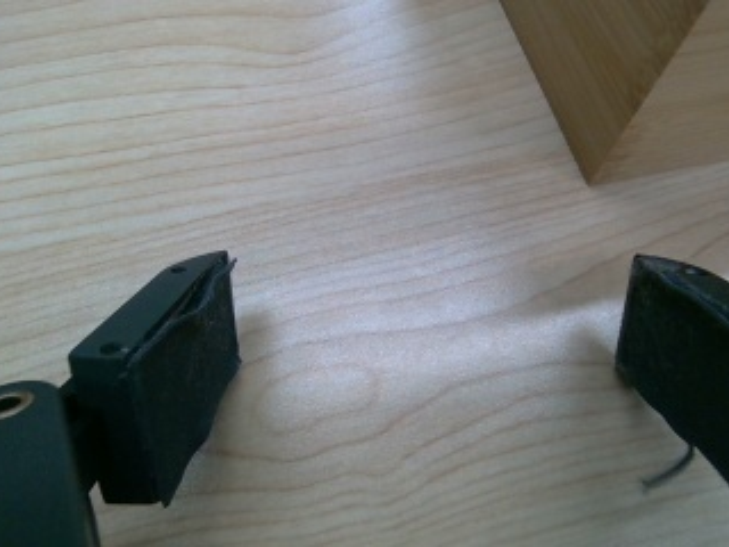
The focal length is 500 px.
Need the camera-distance difference: the spot at x=283, y=23 minus the box at x=595, y=78.
(A) 0.036 meters
(B) 0.022 meters
(C) 0.008 meters
(D) 0.013 meters
A
How far would I have to move to get from the spot at x=700, y=516 to the box at x=595, y=78 in a straight line?
(A) 0.090 meters
(B) 0.171 meters
A
What distance is the spot at x=354, y=482 from the camera at?
(A) 0.218 meters
(B) 0.094 meters
(C) 0.143 meters
(D) 0.062 meters
B
distance from camera to the spot at x=682, y=254?
(A) 0.209 meters
(B) 0.109 meters
B
Let me know the depth of the spot at x=74, y=49.
(A) 0.207 meters
(B) 0.140 meters
B
The spot at x=74, y=49 from the spot at x=283, y=23, distance?
(A) 0.059 meters
(B) 0.029 meters
(C) 0.118 meters
A
The spot at x=96, y=299 — depth?
(A) 0.182 meters
(B) 0.067 meters
(C) 0.300 meters
(D) 0.110 meters
D
What's the distance from my viewpoint to the spot at x=326, y=358?
(A) 0.055 meters
(B) 0.103 meters
B
